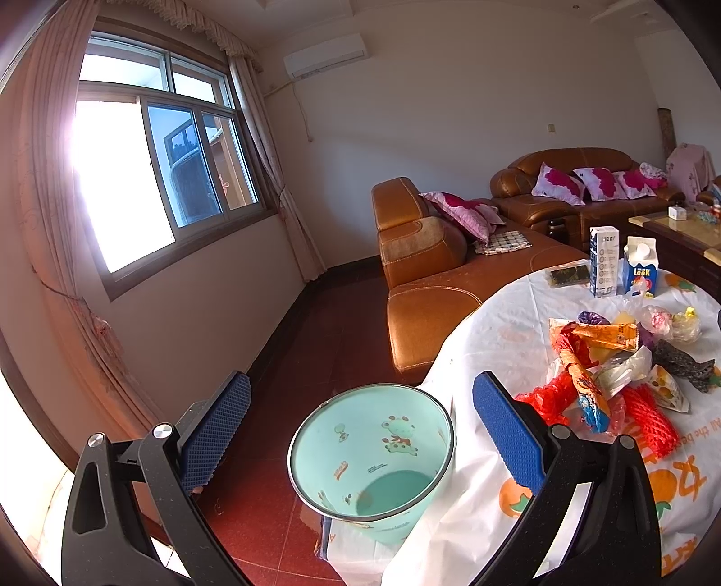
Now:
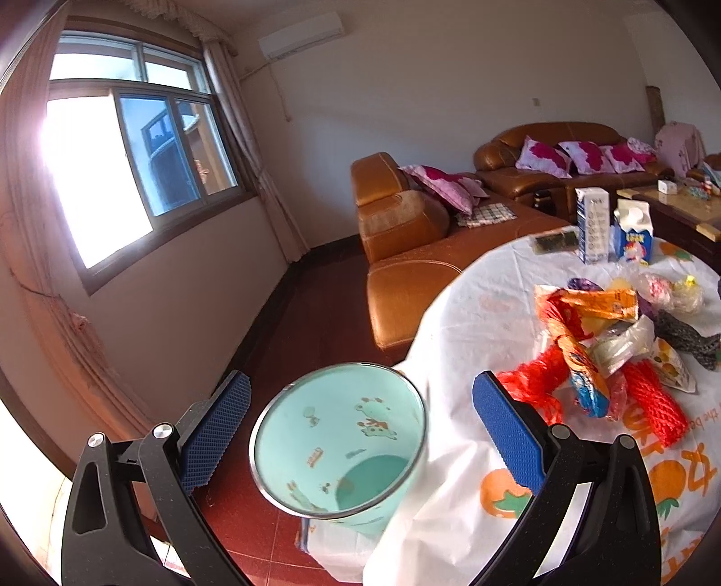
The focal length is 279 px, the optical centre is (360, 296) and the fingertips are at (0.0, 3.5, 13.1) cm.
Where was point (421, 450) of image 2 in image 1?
[449, 462]
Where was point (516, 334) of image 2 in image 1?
[531, 362]
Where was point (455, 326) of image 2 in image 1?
[478, 354]
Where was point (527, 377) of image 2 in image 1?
[541, 398]
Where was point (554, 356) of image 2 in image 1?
[564, 381]
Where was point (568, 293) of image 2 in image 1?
[579, 326]
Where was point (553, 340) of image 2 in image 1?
[564, 367]
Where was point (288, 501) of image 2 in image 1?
[321, 506]
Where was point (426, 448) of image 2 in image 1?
[453, 461]
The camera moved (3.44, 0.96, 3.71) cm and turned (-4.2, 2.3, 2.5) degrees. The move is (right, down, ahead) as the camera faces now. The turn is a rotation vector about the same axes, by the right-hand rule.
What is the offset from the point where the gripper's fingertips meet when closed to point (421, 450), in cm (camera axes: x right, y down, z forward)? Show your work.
Same point in image 1: (449, 462)
Lens distortion: too large to triangulate
Depth by eye ≈ 23.3 cm
Right of the camera ≈ 5.8 cm
Down from the camera ≈ 14.8 cm
Offset = (right, down, depth) − fingertips = (5.8, 14.8, 23.3) − (0.0, 3.5, 13.1) = (5.8, 11.3, 10.2) cm
Would closing now pinch that exact spot? no
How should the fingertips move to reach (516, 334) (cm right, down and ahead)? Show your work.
Same point in image 1: (531, 362)
Lens distortion: too large to triangulate
Depth by eye ≈ 30.6 cm
Right of the camera ≈ 19.3 cm
Down from the camera ≈ 4.7 cm
Offset = (right, down, depth) − fingertips = (19.3, 4.7, 30.6) − (0.0, 3.5, 13.1) = (19.3, 1.2, 17.5) cm
Would closing now pinch that exact spot? no
